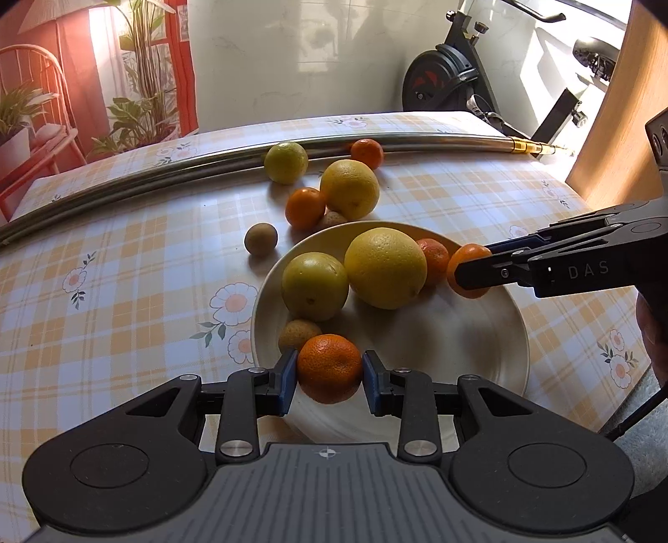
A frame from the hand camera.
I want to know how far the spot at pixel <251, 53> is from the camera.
~1045 millimeters

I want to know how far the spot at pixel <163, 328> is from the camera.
~215 millimeters

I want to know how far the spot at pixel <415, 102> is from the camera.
~1224 millimeters

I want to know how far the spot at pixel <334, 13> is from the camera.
~1002 millimeters

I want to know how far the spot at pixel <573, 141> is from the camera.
~639 millimeters

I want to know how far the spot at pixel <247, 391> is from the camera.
~88 millimeters

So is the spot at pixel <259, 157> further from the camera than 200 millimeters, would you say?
yes

